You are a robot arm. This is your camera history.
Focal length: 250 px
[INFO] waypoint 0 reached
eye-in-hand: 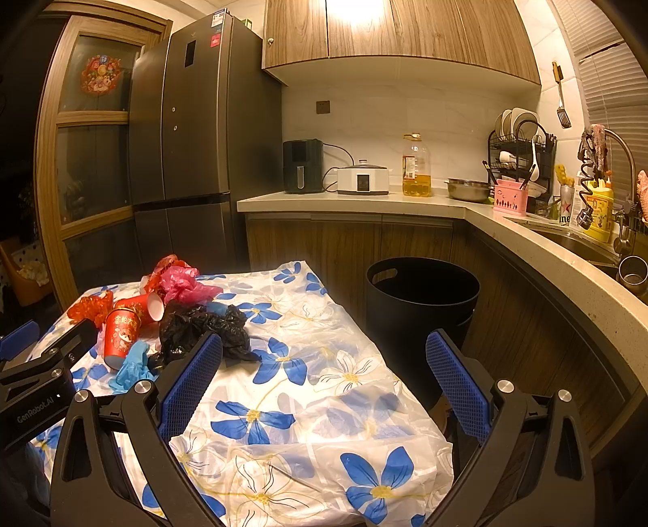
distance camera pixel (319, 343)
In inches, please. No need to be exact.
15 inches
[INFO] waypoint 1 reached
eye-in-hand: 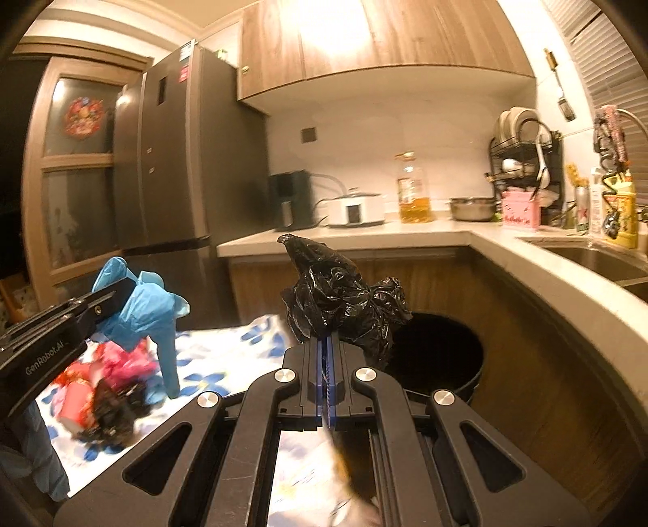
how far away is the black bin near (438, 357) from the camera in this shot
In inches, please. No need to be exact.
15 inches
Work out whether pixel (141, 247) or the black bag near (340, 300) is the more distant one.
pixel (141, 247)
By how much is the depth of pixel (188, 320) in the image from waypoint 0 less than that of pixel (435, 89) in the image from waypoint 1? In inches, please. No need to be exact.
28 inches
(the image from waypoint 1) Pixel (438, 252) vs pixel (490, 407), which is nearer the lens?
pixel (490, 407)
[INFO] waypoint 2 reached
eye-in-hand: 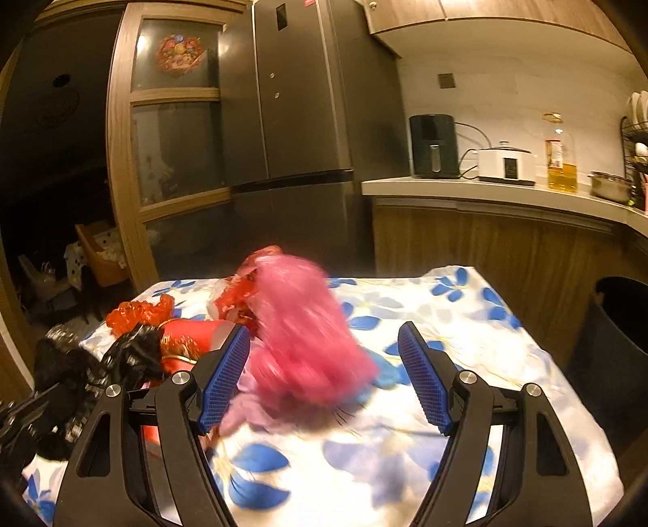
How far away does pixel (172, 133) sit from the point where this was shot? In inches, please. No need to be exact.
39 inches
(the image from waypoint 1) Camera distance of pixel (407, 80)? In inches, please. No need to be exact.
37 inches
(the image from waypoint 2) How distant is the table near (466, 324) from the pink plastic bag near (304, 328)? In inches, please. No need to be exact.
10 inches
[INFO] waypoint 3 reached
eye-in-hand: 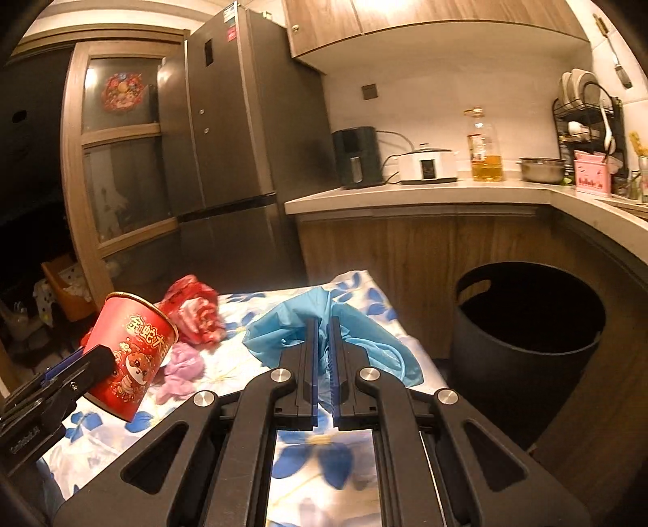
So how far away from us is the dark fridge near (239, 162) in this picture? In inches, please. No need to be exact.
35 inches
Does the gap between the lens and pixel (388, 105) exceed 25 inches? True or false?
true
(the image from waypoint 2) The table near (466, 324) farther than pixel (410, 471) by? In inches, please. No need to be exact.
7 inches
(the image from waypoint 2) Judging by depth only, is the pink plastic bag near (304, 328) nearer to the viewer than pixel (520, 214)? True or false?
true
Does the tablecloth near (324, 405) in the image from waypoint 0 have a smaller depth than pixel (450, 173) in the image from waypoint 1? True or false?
true
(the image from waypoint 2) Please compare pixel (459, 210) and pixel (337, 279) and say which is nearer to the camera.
pixel (337, 279)
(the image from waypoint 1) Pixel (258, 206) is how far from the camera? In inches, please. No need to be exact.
53 inches
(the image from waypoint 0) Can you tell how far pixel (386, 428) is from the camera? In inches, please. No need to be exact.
9 inches
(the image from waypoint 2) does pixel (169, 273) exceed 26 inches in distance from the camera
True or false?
true
